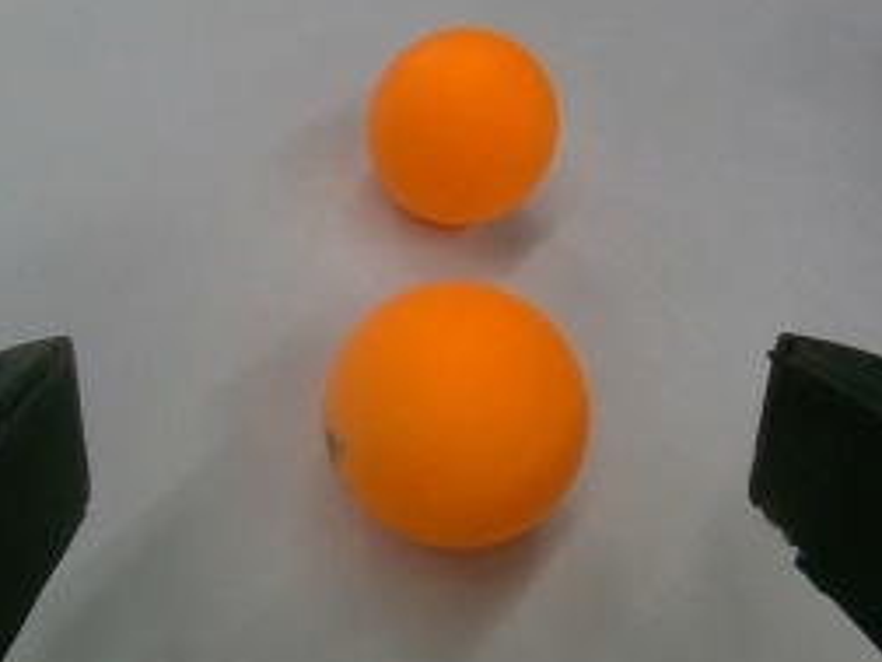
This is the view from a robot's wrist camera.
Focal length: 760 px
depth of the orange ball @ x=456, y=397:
10 cm
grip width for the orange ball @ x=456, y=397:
4 cm
